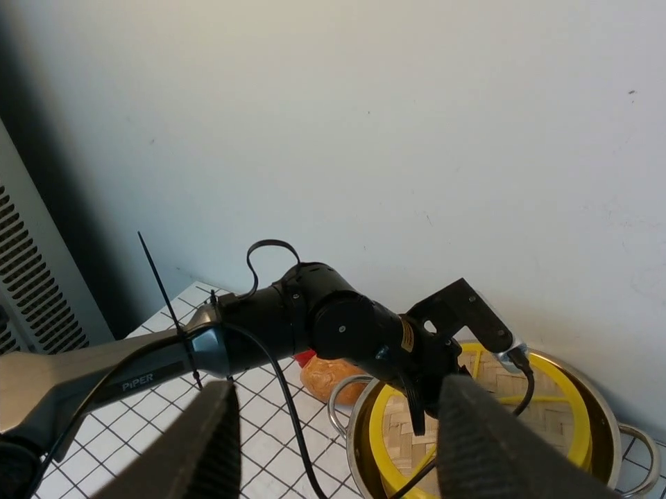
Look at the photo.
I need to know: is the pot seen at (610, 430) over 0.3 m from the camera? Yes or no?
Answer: yes
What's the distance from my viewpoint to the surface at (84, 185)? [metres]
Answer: 1.118 m
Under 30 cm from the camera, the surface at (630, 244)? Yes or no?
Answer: no
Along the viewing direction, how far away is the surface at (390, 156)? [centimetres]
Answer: 63.2 cm
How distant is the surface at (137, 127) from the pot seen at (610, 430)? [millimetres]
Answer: 701 mm
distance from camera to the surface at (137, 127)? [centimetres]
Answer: 89.0 cm
